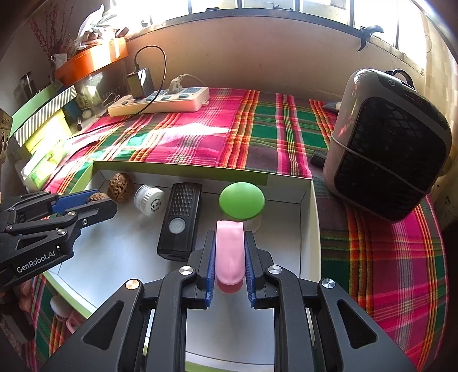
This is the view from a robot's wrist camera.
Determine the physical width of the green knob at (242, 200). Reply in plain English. The real-world width of the green knob at (242, 200) is close to 3.2cm.
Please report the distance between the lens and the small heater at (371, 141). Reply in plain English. The distance from the camera to the small heater at (371, 141) is 9.6cm.
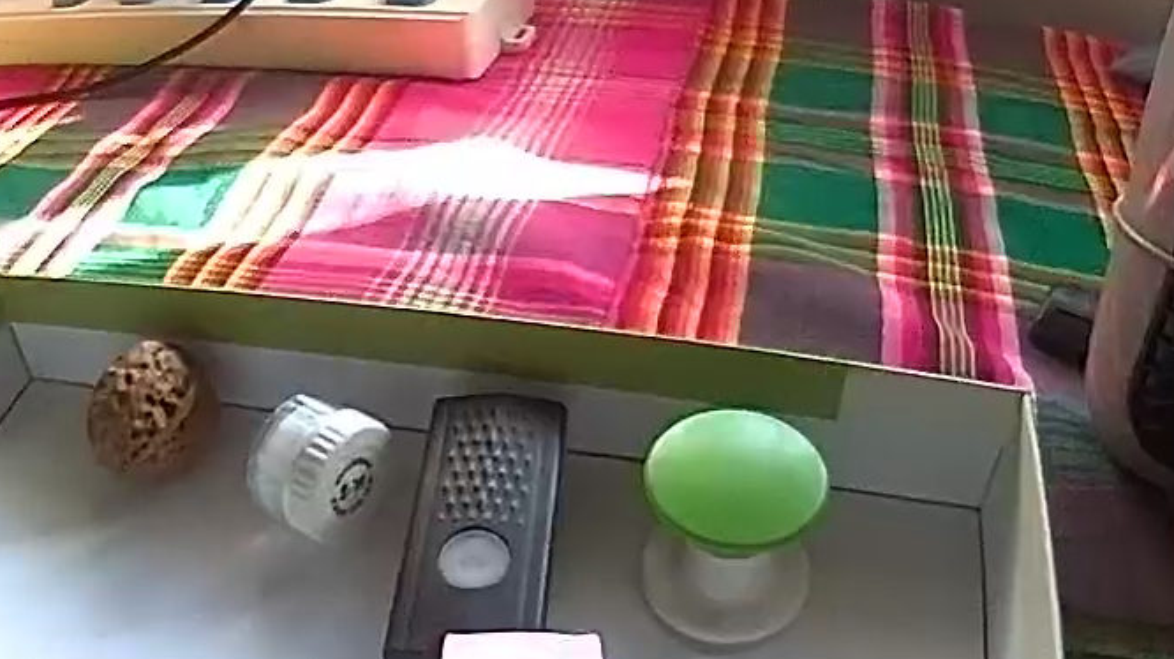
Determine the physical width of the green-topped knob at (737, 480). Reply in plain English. The real-world width of the green-topped knob at (737, 480) is close to 3.2cm.
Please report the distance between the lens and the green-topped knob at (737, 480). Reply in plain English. The distance from the camera to the green-topped knob at (737, 480) is 18.7cm.
